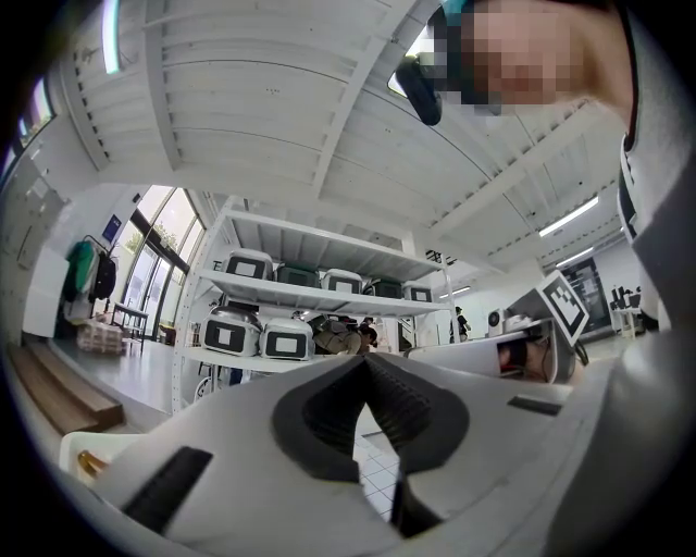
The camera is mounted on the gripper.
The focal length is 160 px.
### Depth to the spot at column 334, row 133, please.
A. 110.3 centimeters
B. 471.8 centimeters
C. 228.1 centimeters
A

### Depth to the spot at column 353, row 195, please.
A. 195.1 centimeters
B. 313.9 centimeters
A

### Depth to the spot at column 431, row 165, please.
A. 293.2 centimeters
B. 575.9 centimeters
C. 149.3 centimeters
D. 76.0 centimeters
C

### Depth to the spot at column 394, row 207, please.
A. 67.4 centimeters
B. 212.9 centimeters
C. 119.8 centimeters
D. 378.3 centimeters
B

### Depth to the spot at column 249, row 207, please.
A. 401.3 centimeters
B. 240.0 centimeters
A

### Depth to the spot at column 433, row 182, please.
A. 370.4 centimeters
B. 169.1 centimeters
B

